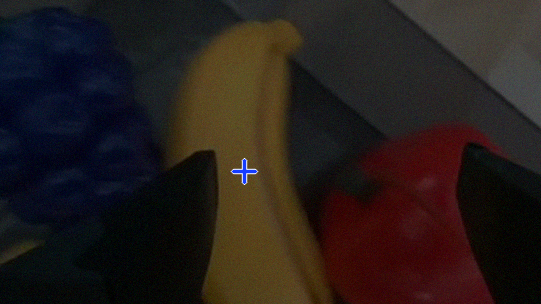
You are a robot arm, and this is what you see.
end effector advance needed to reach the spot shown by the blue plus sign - 1.6 centimetres
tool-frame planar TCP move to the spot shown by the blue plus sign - left by 2.1 centimetres / down by 1.0 centimetres
